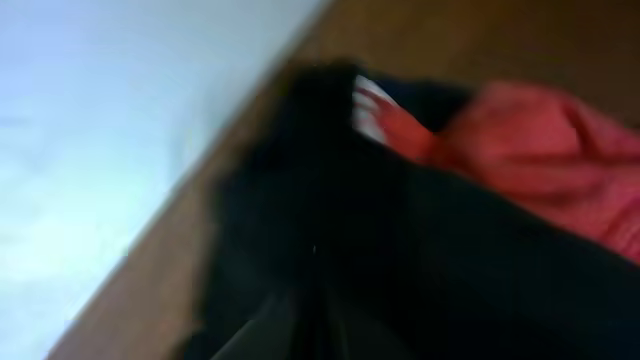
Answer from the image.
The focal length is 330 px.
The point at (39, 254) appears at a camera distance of 35.1 cm.
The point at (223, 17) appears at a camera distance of 27.3 cm.
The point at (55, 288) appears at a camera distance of 40.4 cm.
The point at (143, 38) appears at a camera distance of 25.3 cm.
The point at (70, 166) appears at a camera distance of 29.7 cm.
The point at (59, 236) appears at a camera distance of 34.8 cm.
